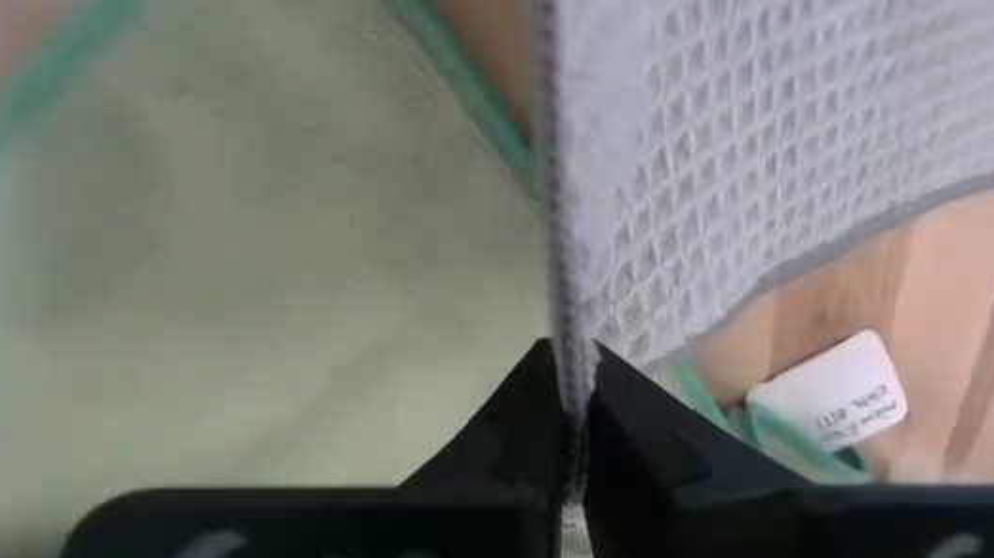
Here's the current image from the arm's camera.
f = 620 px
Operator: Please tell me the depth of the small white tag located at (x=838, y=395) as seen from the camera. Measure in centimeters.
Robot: 20.8
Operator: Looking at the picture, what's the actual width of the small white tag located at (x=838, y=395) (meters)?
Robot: 0.040
